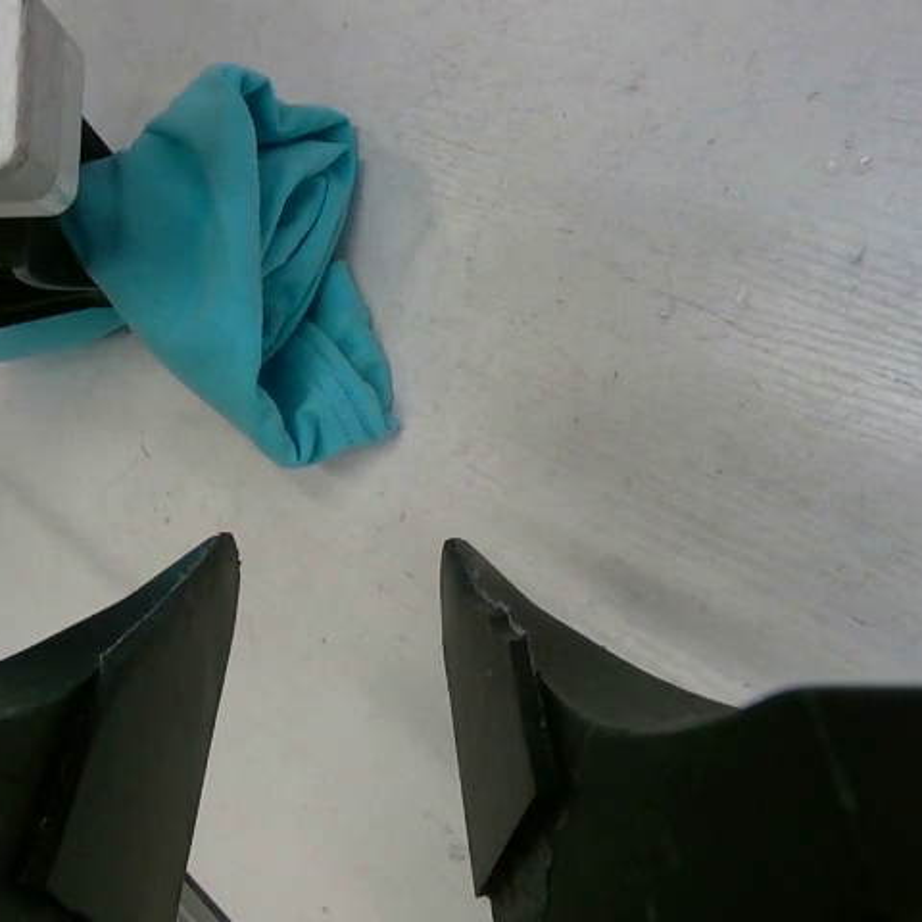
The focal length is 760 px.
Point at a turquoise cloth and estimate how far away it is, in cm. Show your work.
Location: (204, 229)
Opposite edges: (167, 363), (251, 72)
Span in the image = √((251 − 167)² + (363 − 72)²) = 303 px
Physical span ≈ 10.0 cm
Depth = focal length × physical span / span in the image = 760 × 10.0 / 303 = 25.1 cm
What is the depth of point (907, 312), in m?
0.180
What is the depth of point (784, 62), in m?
0.195
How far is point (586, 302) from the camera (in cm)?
22.5
